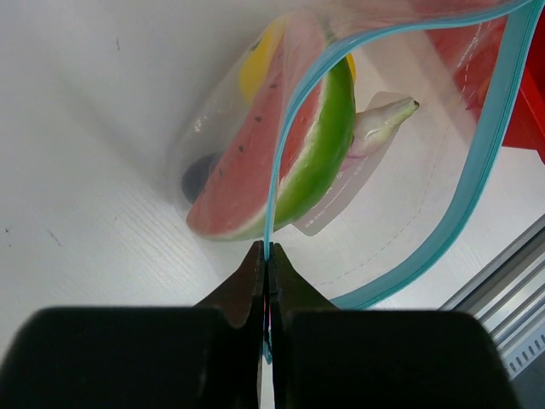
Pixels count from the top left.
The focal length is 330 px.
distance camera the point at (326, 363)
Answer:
1.2 inches
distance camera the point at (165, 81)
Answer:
10.0 inches
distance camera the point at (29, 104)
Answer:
9.2 inches
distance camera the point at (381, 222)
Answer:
13.0 inches
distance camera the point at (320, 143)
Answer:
6.5 inches
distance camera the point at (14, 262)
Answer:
10.0 inches
